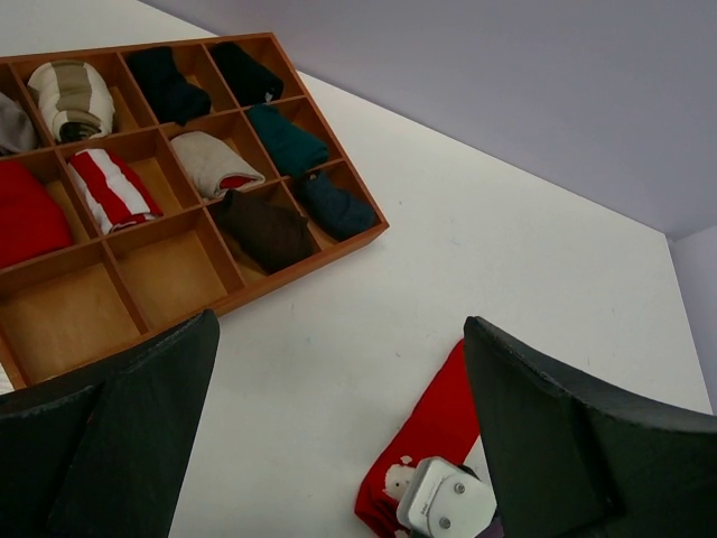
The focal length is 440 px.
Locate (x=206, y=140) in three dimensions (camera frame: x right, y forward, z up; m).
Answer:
(-0.142, 0.414, 0.124)

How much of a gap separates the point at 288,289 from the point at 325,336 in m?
0.06

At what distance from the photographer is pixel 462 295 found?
550 mm

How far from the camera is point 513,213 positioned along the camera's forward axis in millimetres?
656

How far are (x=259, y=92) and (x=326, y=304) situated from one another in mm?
231

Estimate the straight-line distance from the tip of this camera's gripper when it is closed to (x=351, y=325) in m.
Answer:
0.32

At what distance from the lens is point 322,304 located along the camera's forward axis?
0.46 meters

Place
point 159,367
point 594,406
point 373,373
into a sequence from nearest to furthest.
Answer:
point 594,406
point 159,367
point 373,373

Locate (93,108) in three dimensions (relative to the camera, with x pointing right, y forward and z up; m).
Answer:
(-0.218, 0.359, 0.136)

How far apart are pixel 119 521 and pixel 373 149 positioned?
529 mm

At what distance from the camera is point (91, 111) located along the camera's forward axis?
13.98 inches

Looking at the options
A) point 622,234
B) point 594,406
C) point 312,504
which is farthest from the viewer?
point 622,234

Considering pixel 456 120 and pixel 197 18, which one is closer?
pixel 197 18

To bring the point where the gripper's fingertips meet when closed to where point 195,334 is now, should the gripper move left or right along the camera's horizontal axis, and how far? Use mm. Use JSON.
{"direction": "left", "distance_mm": 42}

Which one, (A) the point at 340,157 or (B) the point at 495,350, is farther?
(A) the point at 340,157

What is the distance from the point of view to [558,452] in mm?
79

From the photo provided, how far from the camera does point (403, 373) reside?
0.47m

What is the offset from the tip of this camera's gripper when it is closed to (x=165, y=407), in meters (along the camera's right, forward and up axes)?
(-0.042, -0.040, -0.016)

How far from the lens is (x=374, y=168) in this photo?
0.56 metres

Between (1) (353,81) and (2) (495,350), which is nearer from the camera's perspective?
(2) (495,350)

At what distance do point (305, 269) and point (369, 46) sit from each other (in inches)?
11.56

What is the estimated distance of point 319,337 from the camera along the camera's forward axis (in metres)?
0.44

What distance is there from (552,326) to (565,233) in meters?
0.18

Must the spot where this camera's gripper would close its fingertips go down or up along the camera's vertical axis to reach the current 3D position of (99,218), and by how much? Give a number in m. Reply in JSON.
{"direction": "up", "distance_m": 0.060}

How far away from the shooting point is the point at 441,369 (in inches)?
19.38

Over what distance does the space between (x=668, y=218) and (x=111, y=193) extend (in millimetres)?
902

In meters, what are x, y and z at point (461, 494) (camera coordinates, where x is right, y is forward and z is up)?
(0.058, 0.243, -0.124)
